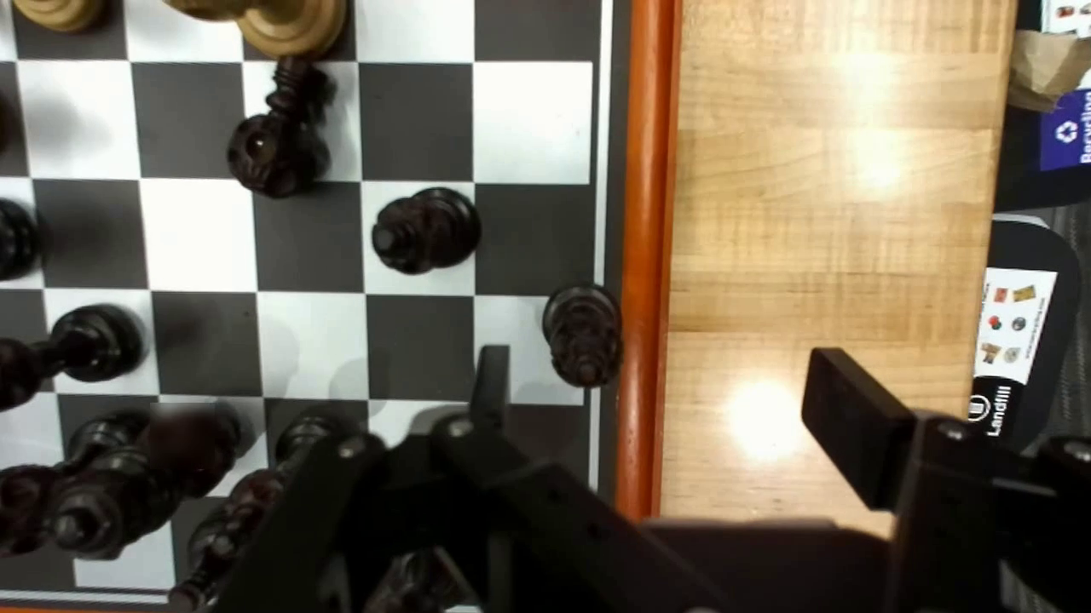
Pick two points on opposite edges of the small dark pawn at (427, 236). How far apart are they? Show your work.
Actual size ≈ 2.2 cm
Opposite edges: (412, 196), (439, 268)
Size in the image = √((439 - 412)² + (268 - 196)²) = 77 px
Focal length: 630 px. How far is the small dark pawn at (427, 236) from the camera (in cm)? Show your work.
Depth = focal length × actual size / size in the image = 630 × 2.2 / 77 = 18.0 cm
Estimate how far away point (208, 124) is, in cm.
21.6
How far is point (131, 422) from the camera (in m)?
0.232
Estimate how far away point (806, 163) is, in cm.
22.7
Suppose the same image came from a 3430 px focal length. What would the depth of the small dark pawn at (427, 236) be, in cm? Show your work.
Depth = focal length × actual size / size in the image = 3430 × 2.2 / 77 = 98.0 cm
